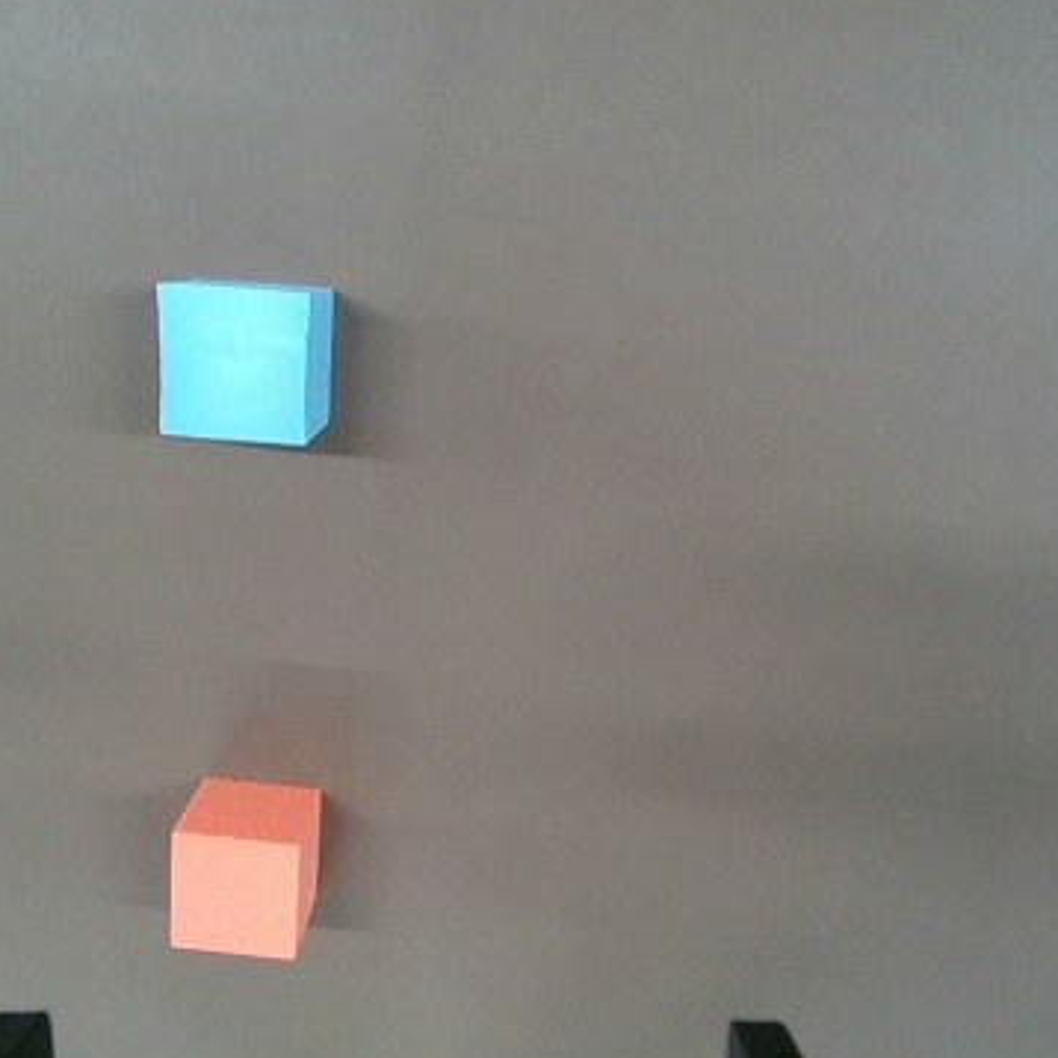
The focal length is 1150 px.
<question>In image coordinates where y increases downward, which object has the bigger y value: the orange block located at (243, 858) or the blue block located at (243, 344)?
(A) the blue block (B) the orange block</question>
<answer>B</answer>
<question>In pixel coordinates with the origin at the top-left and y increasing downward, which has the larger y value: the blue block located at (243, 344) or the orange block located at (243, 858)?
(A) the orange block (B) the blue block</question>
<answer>A</answer>
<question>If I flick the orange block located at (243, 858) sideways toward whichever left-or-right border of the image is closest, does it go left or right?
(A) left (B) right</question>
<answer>A</answer>
